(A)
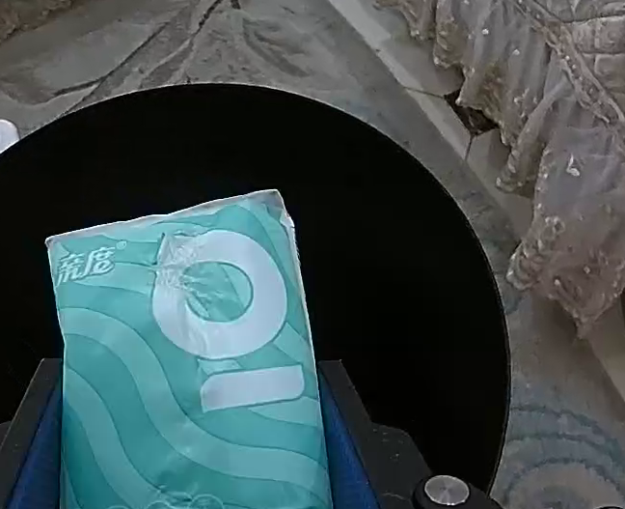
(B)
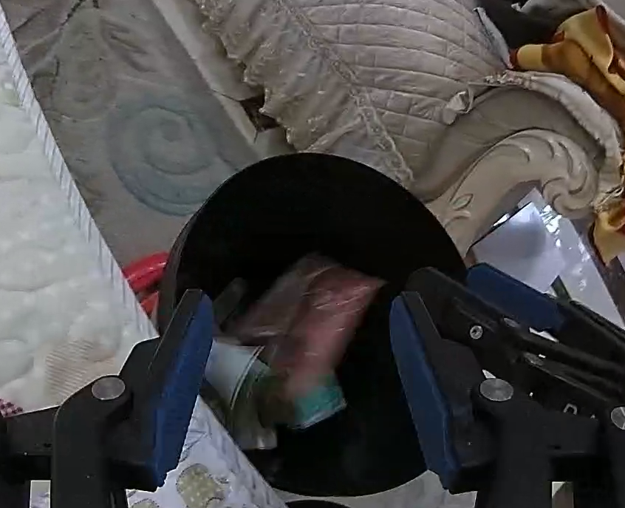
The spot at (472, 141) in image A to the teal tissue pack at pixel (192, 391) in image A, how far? ~733mm
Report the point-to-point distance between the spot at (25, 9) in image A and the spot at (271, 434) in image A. ~1074mm
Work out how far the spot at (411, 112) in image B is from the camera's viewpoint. ~613mm
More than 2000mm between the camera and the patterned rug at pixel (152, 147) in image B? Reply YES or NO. NO
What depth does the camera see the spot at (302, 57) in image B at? ~704mm
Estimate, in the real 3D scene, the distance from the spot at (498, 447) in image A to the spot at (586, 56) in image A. ~432mm
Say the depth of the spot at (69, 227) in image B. ~174mm
